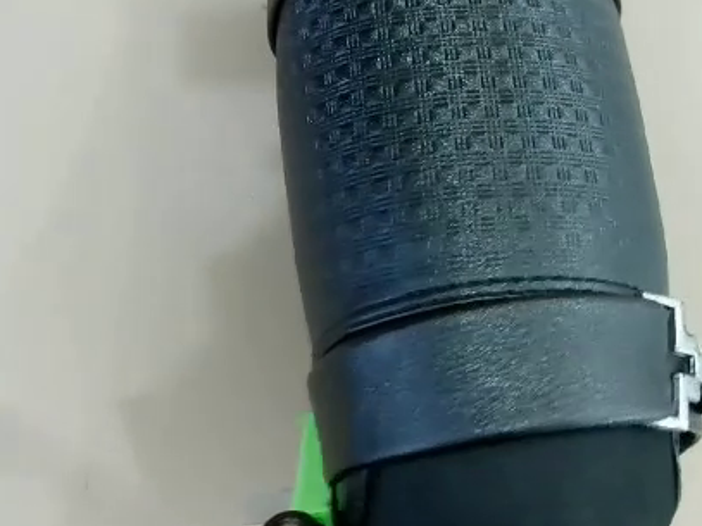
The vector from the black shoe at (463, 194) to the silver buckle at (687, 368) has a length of 0.048 metres.
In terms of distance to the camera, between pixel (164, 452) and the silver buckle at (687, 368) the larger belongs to pixel (164, 452).
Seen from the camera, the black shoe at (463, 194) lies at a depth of 0.091 metres.
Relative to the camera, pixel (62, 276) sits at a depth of 0.167 metres.
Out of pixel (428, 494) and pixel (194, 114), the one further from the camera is pixel (194, 114).
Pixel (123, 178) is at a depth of 0.162 metres.
